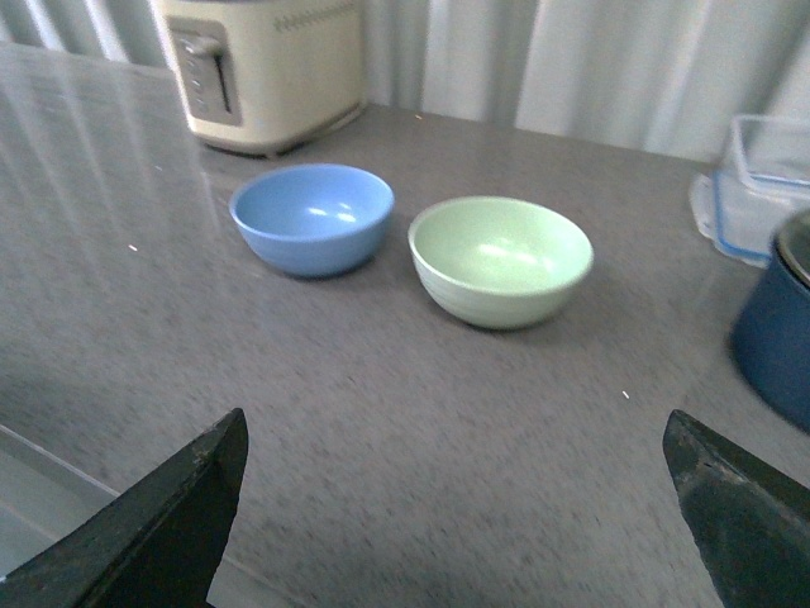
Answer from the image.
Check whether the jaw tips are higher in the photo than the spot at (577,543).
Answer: yep
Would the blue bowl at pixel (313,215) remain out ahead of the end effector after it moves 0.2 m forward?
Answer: yep
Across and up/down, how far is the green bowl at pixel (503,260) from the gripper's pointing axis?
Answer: 0.075 m right / 0.111 m down
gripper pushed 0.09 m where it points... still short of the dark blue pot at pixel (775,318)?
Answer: yep
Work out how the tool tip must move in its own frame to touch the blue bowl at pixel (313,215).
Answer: 0.098 m left / 0.094 m down / 0.386 m forward
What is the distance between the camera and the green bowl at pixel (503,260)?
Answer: 0.435 m
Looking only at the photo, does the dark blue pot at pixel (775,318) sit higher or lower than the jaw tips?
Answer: higher
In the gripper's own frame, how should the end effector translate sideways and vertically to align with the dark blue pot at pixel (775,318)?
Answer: 0.226 m right / 0.094 m down
